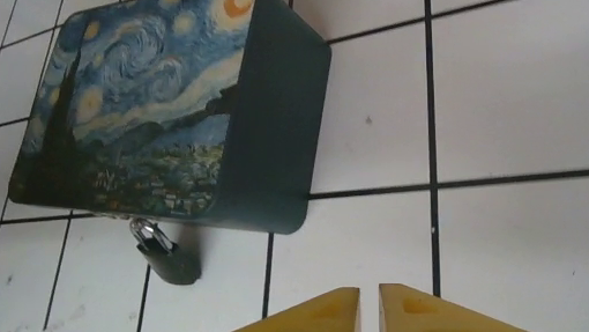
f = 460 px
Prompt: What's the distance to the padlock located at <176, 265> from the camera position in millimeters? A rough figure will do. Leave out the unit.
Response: 267

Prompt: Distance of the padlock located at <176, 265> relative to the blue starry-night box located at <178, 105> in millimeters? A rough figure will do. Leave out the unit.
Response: 101

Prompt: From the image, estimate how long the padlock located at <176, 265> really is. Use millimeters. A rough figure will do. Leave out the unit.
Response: 50

